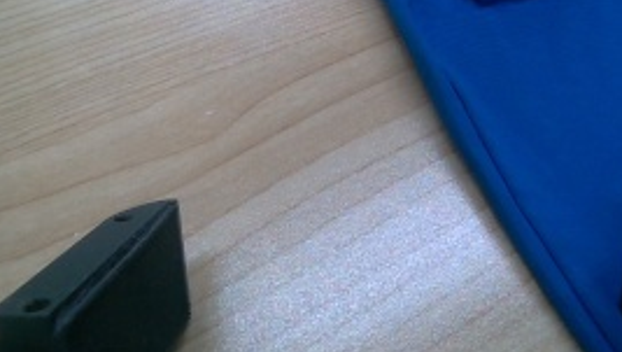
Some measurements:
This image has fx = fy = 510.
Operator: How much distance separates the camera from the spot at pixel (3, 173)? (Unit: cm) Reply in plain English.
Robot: 12.1 cm or so.
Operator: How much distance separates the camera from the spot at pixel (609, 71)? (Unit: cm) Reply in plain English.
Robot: 12.1 cm or so.
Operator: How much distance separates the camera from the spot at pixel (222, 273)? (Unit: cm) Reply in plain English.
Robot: 10.5 cm or so.
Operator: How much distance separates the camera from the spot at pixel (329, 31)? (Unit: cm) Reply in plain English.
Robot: 13.6 cm or so.
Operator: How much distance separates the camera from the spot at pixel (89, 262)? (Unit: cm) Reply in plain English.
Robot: 7.1 cm or so.
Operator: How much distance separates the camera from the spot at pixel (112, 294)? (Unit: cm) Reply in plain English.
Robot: 7.0 cm or so.
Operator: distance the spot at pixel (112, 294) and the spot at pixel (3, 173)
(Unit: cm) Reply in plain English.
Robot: They're about 6.9 cm apart.
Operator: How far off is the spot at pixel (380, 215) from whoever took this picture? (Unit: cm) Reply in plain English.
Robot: Around 10.8 cm.
